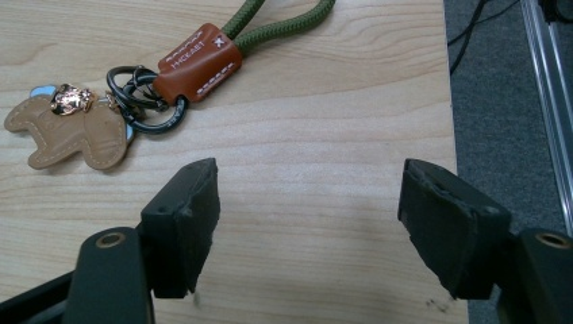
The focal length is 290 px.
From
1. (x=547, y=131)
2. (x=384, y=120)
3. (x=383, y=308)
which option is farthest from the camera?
(x=547, y=131)

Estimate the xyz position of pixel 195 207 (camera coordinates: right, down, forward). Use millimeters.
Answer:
(-23, 11, 75)

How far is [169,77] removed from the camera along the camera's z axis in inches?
5.02

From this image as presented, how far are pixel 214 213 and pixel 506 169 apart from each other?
0.926 meters

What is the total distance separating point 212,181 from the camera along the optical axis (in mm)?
89

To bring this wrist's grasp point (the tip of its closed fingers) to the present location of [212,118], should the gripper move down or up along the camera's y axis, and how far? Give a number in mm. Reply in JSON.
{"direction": "up", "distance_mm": 29}

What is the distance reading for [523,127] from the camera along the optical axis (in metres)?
0.815

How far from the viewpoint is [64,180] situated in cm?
12.7

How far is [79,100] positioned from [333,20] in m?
0.127

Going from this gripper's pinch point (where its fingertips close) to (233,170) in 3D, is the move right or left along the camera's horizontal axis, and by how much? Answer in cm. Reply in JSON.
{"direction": "left", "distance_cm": 3.2}

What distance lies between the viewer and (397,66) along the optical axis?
0.141 meters

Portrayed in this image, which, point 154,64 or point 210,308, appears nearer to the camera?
point 210,308

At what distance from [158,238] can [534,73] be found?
1.143 meters

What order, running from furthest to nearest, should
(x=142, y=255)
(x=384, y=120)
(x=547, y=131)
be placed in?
(x=547, y=131) > (x=384, y=120) > (x=142, y=255)

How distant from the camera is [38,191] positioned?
126 mm

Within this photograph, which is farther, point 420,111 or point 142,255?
point 420,111

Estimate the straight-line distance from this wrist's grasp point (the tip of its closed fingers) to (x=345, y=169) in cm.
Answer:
2.3

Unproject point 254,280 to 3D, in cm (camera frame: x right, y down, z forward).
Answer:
(-1.2, 4.6, 11.6)

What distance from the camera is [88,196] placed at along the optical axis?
0.411 ft

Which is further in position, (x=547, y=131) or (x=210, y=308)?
(x=547, y=131)

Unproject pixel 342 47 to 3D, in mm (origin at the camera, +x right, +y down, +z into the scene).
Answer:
(28, -57, 144)

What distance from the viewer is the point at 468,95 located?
0.845 metres

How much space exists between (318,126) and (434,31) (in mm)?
79

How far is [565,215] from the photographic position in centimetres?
74.5

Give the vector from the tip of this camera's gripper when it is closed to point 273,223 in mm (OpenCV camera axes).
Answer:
(-14, 17, 9)

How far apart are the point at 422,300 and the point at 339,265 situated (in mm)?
34

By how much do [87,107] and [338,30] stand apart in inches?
4.88
